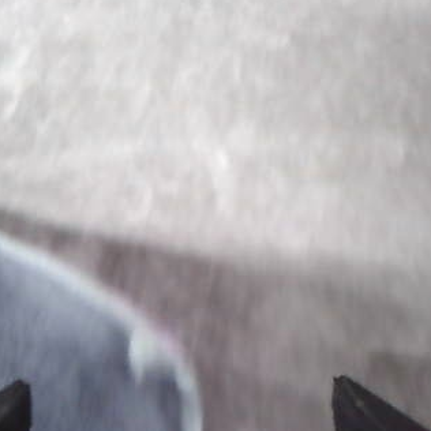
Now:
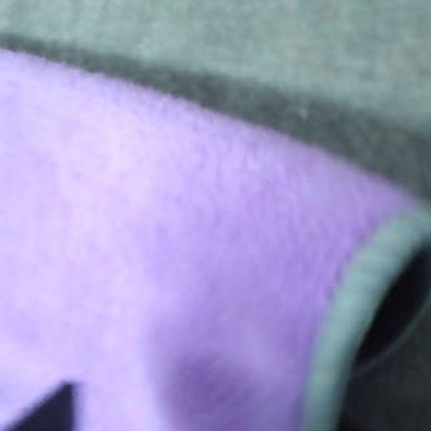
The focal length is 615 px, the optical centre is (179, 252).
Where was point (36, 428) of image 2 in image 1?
on the gripper
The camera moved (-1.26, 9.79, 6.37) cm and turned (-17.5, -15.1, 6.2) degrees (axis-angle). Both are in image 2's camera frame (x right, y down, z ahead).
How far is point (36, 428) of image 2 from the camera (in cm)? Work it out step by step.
In image 1: it moves with the camera, so can't triangulate
Depth by eye ≈ 10.3 cm
